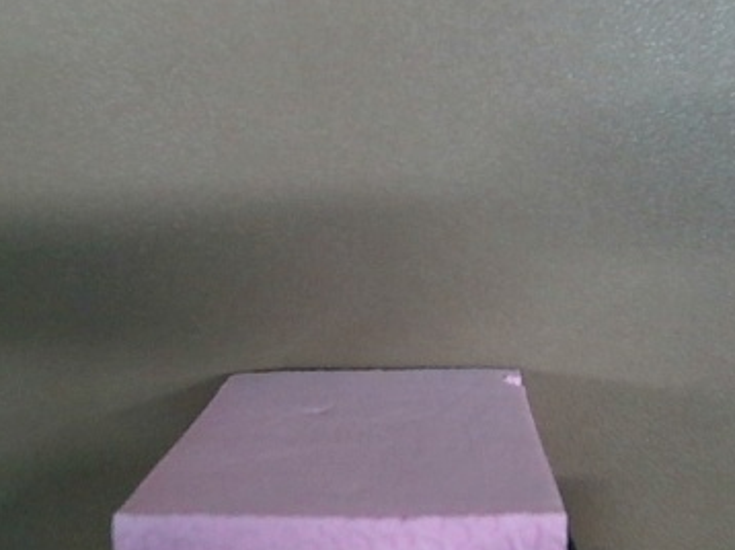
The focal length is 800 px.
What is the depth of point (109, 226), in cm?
16.7
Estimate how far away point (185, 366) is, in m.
0.169
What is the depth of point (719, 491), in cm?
16.5
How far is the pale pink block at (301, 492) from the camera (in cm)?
11.2
